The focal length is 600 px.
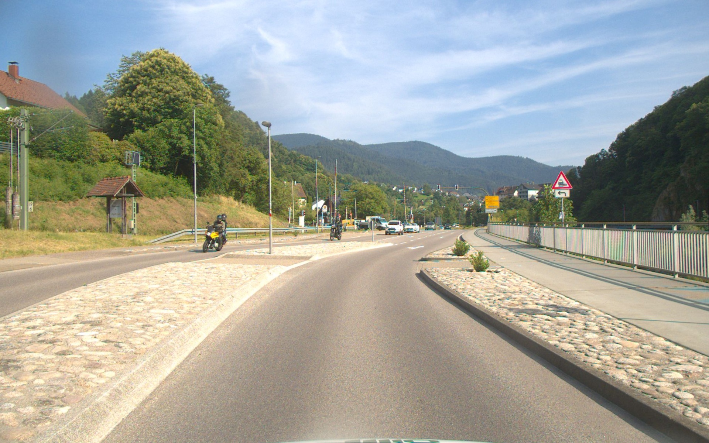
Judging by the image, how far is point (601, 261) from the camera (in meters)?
18.6

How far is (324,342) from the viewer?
23.8 feet

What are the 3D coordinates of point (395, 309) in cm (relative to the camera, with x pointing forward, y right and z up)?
(1047, 62, -154)

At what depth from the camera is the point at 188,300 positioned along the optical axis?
32.6 feet

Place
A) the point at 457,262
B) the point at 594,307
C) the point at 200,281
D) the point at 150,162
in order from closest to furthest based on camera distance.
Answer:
the point at 594,307, the point at 200,281, the point at 457,262, the point at 150,162

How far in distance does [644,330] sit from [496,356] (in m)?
2.12

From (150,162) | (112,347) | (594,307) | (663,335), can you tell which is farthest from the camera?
(150,162)

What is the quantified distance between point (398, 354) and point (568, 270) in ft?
40.5

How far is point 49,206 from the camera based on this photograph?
46.2m

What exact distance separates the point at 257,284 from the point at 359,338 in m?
6.52

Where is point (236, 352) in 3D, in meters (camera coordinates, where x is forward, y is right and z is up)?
(6.73, -1.40, -1.45)

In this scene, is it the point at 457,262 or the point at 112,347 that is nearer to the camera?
the point at 112,347

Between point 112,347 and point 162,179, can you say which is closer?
point 112,347

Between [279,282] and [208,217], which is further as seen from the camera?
[208,217]

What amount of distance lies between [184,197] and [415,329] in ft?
214

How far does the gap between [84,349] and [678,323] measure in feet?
23.7

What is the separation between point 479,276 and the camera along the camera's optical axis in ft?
51.8

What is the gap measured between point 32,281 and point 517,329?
1335 cm

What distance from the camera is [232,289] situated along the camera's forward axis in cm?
1213

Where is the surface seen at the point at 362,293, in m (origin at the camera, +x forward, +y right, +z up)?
(13.36, 0.05, -1.62)

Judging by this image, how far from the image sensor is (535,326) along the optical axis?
7.91 metres

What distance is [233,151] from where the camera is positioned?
78.9m

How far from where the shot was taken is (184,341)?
6.87m
